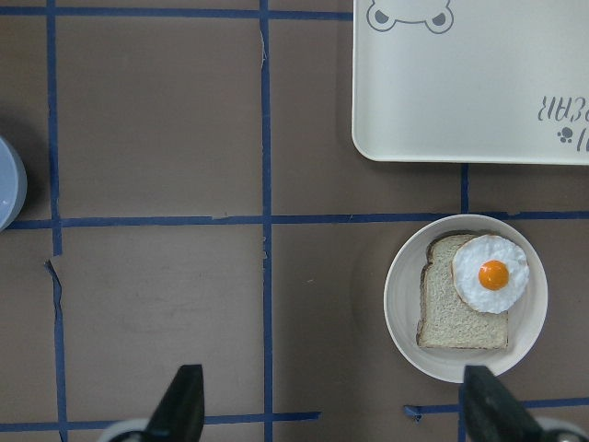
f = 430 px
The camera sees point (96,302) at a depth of 49.5 cm.
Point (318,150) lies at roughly 50.7 cm from the camera.
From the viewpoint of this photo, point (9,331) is 48.9 cm away.
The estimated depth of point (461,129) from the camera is 51.6 cm.
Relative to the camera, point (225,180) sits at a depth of 50.0 cm.
